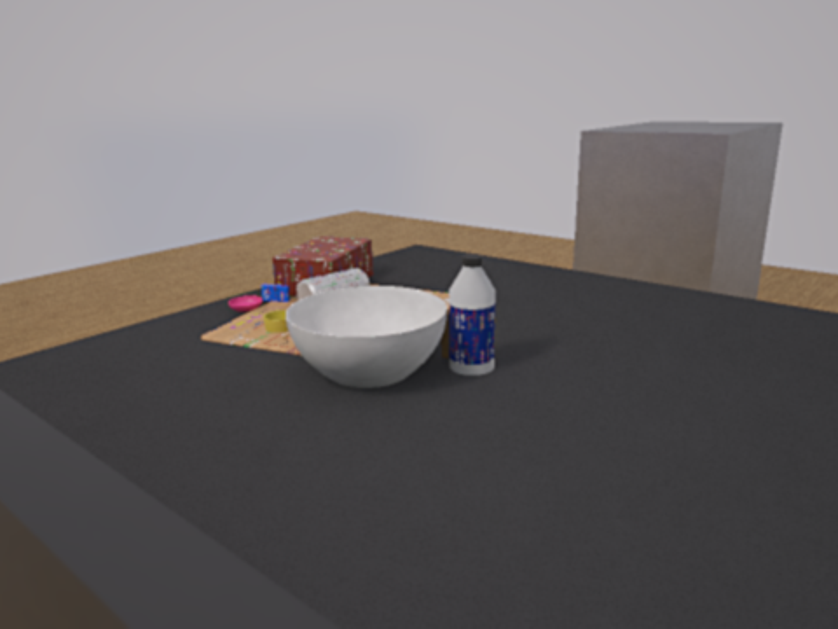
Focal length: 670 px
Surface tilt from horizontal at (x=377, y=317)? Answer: About 62 deg.
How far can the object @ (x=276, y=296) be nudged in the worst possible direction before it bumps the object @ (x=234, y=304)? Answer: About 1.8 centimeters.
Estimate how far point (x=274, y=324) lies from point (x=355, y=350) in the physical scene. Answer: About 32.1 centimeters.
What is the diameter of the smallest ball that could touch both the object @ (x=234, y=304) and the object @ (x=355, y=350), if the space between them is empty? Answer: About 26.3 centimeters.
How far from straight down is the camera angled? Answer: About 71 deg.
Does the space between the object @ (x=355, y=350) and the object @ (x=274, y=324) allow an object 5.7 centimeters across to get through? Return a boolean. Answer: True
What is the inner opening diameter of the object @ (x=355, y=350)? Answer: About 22.1 centimeters.
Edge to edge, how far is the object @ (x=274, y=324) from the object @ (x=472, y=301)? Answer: About 29.9 centimeters.
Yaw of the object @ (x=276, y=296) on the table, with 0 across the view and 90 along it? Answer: About 15 deg.
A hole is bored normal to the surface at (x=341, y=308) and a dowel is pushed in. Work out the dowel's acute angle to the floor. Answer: About 17 deg.
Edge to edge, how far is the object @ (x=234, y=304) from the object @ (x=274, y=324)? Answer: About 8.7 centimeters.
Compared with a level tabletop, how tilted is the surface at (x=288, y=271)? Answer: About 90 deg.
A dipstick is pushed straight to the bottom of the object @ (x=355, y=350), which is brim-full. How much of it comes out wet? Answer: About 8.9 centimeters.
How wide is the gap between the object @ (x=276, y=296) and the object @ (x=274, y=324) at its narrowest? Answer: About 11.9 centimeters.
